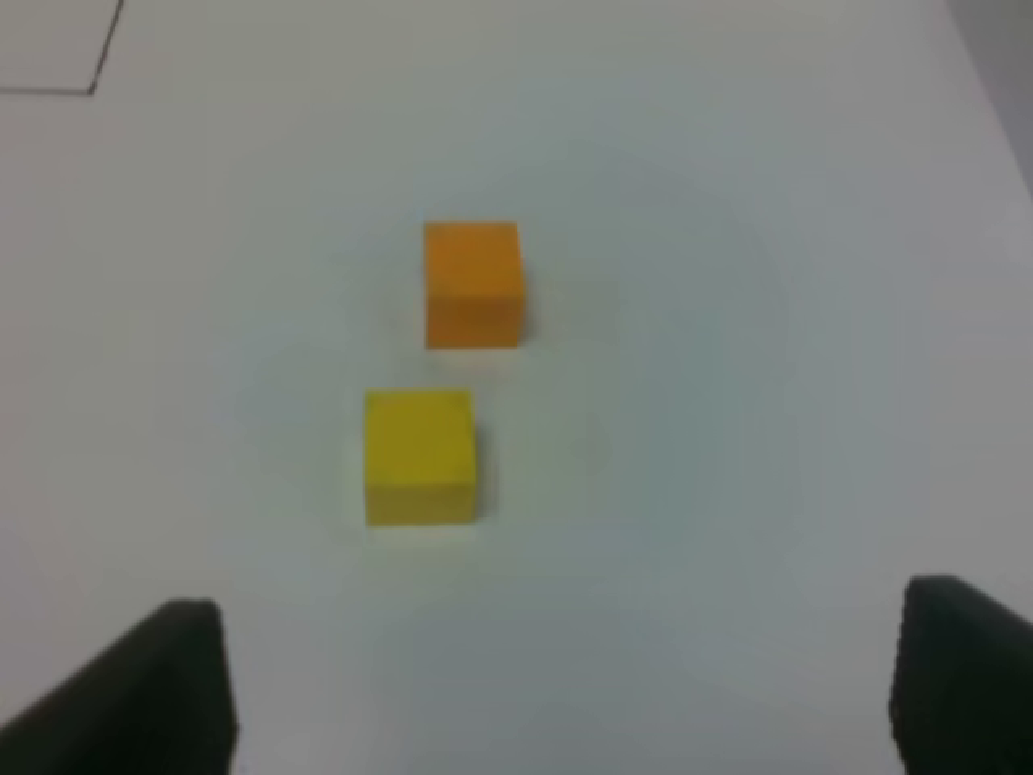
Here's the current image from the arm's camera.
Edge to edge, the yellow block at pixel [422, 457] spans 41 millimetres.
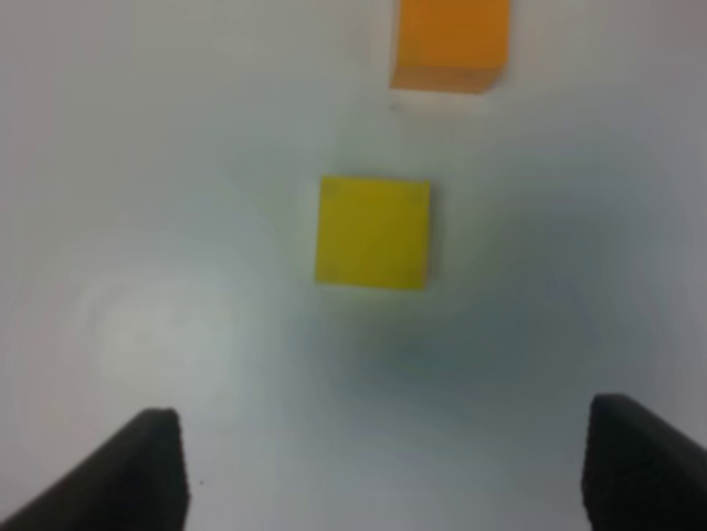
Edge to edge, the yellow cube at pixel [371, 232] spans 41 millimetres.
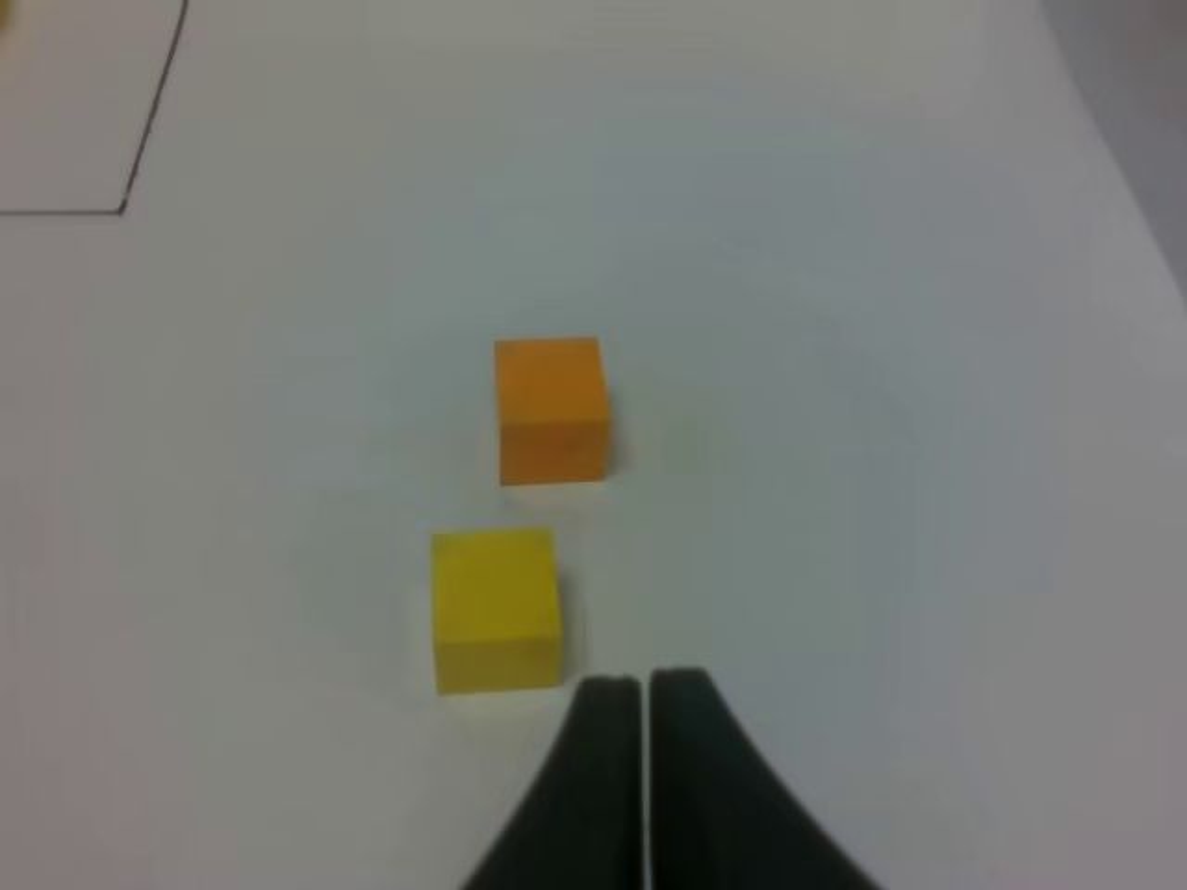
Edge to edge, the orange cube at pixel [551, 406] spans 41 millimetres.
